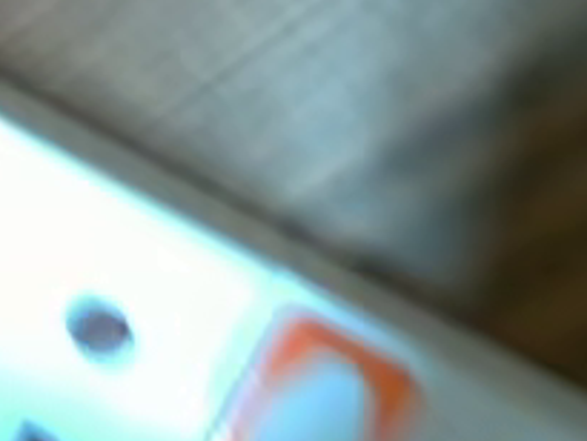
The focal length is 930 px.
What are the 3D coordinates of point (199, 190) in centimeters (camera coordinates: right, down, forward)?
(-1.1, -0.4, 11.4)

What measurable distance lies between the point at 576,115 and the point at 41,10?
0.217 ft

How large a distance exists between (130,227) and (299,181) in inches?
0.95

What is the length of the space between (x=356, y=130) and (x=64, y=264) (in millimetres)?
37

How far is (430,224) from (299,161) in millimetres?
17

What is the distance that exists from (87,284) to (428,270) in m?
0.040

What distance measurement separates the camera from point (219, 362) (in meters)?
0.092

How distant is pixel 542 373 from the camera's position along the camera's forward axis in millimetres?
107

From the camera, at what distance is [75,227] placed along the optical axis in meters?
0.097

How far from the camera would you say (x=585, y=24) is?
0.338ft

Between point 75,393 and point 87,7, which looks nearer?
point 75,393

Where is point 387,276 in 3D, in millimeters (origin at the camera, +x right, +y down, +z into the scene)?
(12, 7, 112)

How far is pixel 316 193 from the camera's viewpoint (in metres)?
0.112

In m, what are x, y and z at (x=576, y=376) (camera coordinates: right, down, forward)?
(0.034, 0.018, 0.108)

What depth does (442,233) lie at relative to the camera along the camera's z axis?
4.31 inches

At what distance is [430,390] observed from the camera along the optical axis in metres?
0.092

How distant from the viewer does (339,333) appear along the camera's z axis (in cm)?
9.4

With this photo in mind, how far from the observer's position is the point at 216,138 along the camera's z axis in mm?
114

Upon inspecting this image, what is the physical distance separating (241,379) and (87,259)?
0.020m
